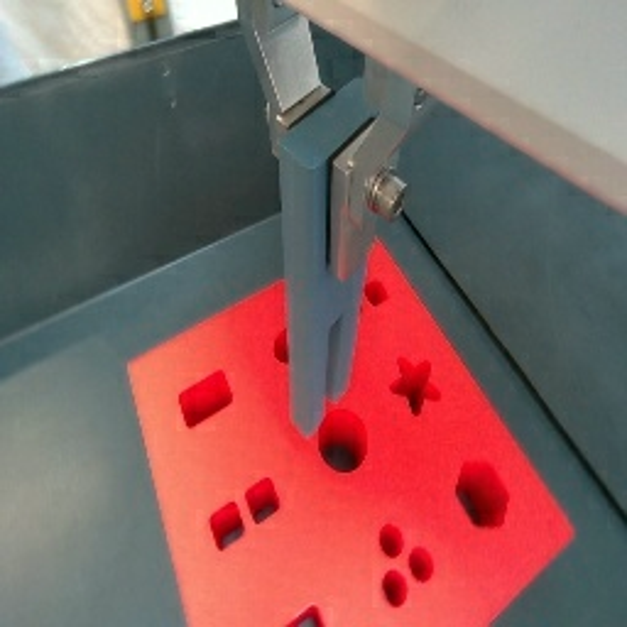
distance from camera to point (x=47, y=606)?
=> 262 millimeters
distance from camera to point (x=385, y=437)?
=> 271 millimeters
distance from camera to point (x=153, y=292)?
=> 385 millimeters
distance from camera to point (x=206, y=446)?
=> 264 millimeters
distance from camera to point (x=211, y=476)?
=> 255 millimeters
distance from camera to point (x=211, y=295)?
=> 386 millimeters
